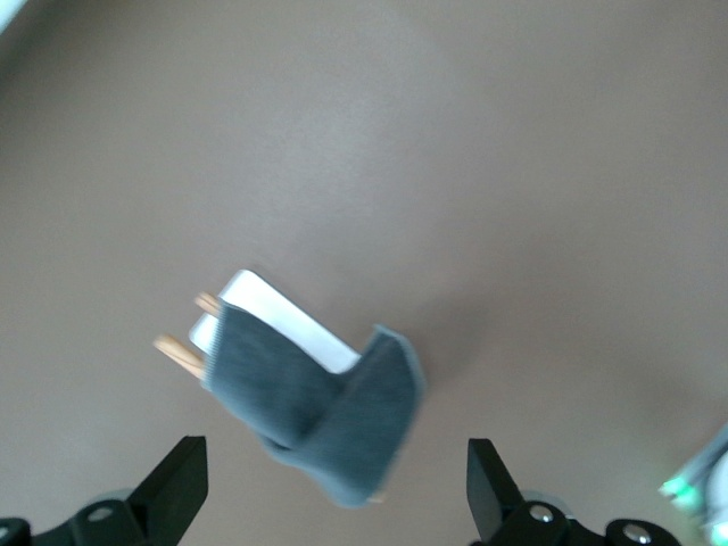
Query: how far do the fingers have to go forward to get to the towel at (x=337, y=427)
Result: 217 millimeters.
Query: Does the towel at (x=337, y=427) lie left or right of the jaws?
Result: Left.
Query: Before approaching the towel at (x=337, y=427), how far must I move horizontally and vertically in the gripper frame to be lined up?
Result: Left by 17 millimeters; down by 89 millimeters.
